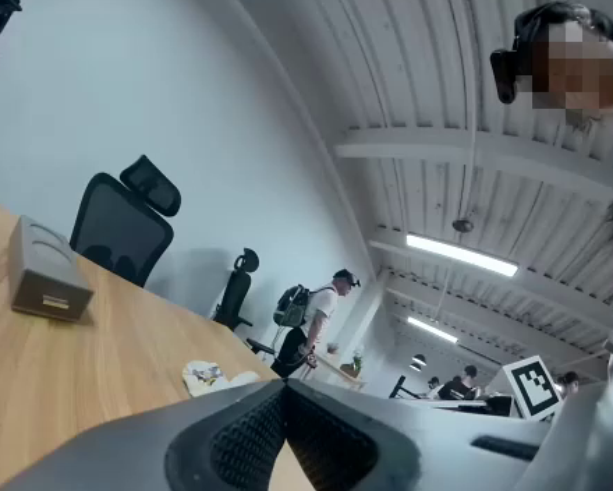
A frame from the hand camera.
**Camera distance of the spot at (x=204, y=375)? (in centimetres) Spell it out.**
thirty centimetres

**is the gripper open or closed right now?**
it looks closed, with the two dark pads meeting in the middle.

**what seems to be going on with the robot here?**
maybe handling items on a table

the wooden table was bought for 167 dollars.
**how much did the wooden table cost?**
167 dollars

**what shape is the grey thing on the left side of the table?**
a rectangular box shape

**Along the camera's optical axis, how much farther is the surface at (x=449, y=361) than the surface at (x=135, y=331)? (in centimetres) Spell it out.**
three hundred eighty-seven centimetres

